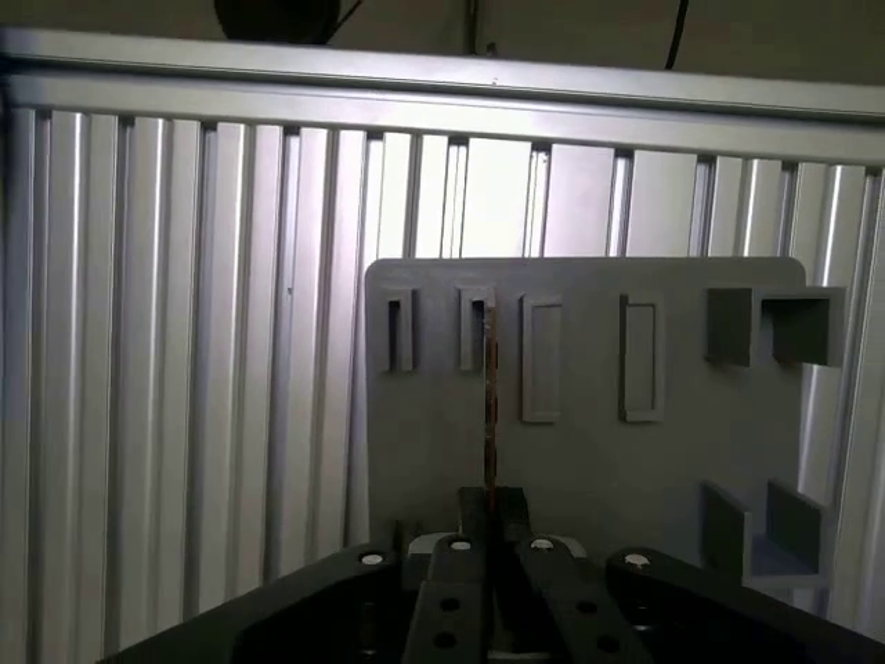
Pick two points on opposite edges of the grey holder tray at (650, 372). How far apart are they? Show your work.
Physical span ≈ 20.5 cm
Edges: (368, 423), (798, 423)
Apparent span = 798 − 368 = 430 px
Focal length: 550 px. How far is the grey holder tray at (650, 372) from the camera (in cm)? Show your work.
Distance from the camera = focal length × physical span / apparent span = 550 × 20.5 / 430 = 26.2 cm
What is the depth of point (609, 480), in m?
0.260
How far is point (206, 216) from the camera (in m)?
0.262
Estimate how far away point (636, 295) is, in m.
0.247
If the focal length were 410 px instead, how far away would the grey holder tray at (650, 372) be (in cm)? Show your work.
Distance from the camera = focal length × physical span / apparent span = 410 × 20.5 / 430 = 19.5 cm
